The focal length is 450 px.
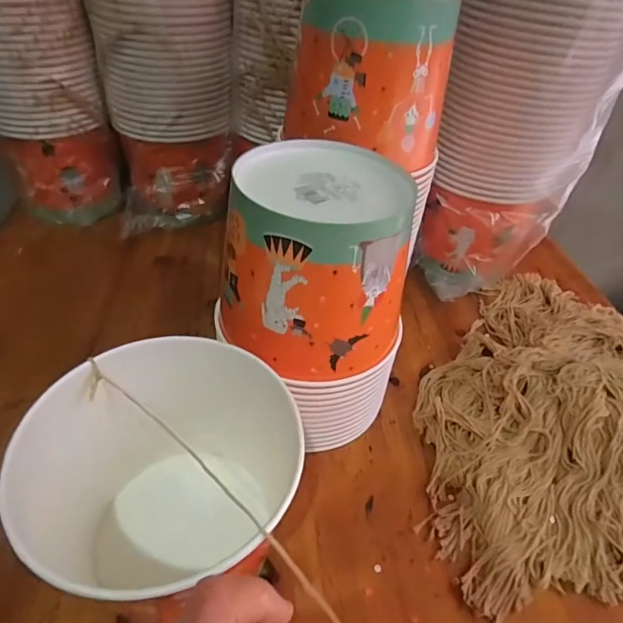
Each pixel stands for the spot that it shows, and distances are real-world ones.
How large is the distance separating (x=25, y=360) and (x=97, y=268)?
0.162 metres

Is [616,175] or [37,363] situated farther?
[616,175]

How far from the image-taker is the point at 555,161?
19.75 inches

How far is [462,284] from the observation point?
600 mm

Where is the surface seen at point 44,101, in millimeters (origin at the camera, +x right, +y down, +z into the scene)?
(-315, -248, 532)

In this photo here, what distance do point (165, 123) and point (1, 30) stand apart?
18.1 cm

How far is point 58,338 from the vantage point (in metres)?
0.497

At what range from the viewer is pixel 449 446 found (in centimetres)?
41.4

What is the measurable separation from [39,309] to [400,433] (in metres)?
0.428

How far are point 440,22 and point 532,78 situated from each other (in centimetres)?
15.5

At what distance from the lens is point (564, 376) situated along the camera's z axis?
1.451ft

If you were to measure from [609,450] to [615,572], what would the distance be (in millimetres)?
95

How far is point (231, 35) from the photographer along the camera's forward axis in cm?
54.0

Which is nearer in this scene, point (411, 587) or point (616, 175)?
point (411, 587)

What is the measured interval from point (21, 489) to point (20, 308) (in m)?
0.344

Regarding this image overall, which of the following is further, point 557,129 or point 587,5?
point 557,129

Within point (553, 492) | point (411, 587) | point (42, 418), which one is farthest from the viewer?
point (553, 492)

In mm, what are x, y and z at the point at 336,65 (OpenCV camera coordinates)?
(21, -199, 364)

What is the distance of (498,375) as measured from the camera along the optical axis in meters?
0.445

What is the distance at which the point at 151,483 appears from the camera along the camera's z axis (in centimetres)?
33.3

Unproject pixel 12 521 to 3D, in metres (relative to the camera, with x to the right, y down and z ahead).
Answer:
(-0.149, 0.104, 0.224)

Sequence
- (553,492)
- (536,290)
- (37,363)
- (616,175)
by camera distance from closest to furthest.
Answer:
1. (553,492)
2. (37,363)
3. (536,290)
4. (616,175)

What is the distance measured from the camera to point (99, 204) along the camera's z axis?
64.8 centimetres
